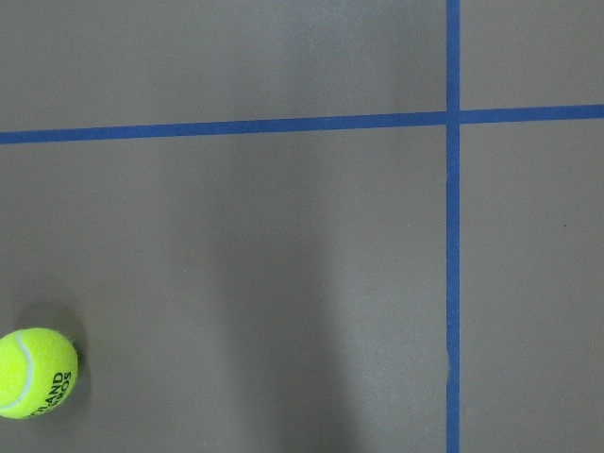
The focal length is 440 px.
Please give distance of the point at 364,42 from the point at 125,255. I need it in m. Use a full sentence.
Measured point to point, the point at 364,42 and the point at 125,255 are 0.258 m apart.

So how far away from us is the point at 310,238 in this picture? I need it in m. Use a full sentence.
Measured from the camera, the point at 310,238 is 0.349 m away.

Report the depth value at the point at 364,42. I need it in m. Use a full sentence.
The camera sees the point at 364,42 at a depth of 0.334 m.

